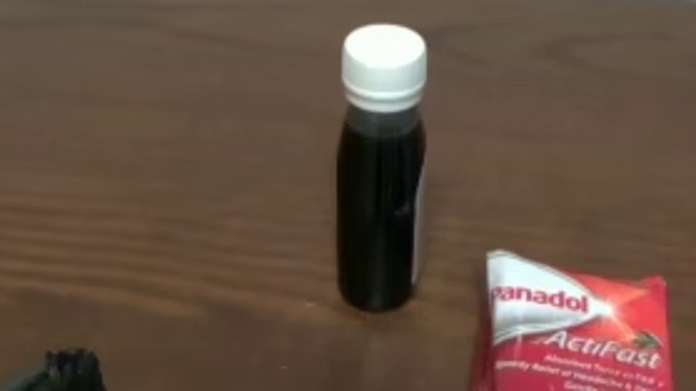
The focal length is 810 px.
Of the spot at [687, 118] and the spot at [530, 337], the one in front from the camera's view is the spot at [530, 337].
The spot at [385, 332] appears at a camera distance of 328 millimeters.
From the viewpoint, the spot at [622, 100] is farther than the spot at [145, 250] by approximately 90 millimeters.
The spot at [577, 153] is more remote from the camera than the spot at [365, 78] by 142 millimeters.
